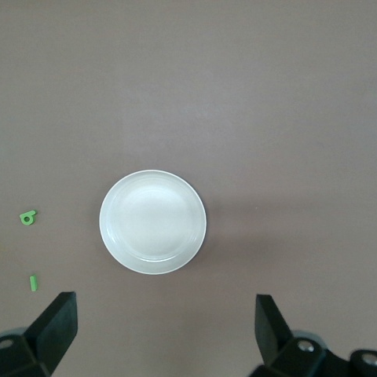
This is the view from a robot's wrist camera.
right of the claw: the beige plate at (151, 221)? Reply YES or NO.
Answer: NO
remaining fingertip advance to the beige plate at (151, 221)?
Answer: roughly 41.7 centimetres
